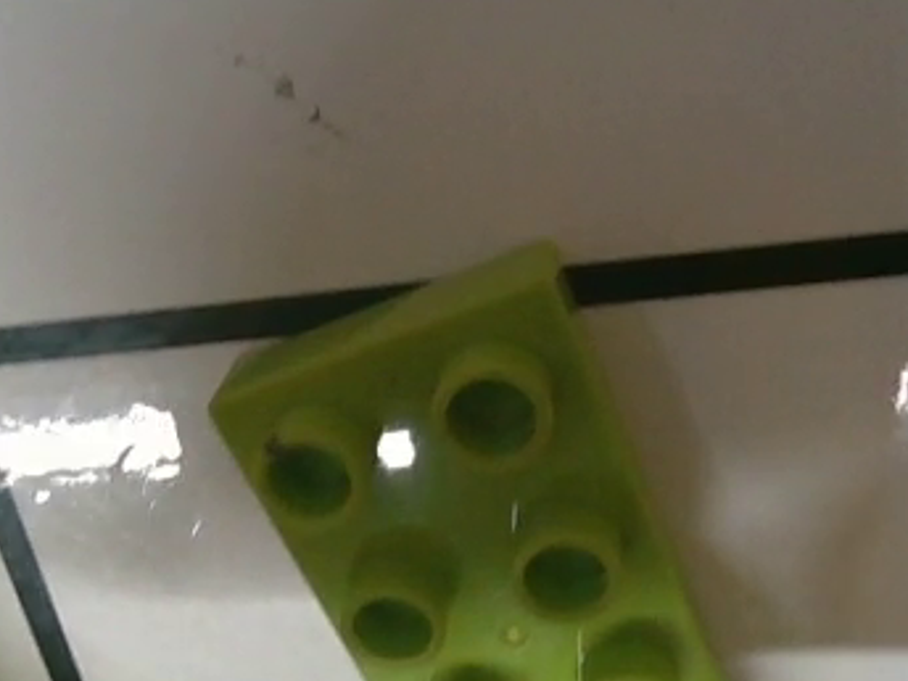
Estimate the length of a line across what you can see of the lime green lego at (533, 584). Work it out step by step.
True span ≈ 3.0 cm
Opposite edges: (354, 655), (664, 533)
Apparent span = √((664 - 354)² + (655 - 533)²) = 333 px
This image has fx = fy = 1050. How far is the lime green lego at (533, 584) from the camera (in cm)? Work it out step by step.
Depth = focal length × true span / apparent span = 1050 × 3.0 / 333 = 9.5 cm
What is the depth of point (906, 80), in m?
0.078
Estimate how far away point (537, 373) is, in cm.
8.3
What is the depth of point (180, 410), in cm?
9.9
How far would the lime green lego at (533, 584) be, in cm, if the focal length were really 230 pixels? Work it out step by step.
Depth = focal length × true span / apparent span = 230 × 3.0 / 333 = 2.1 cm
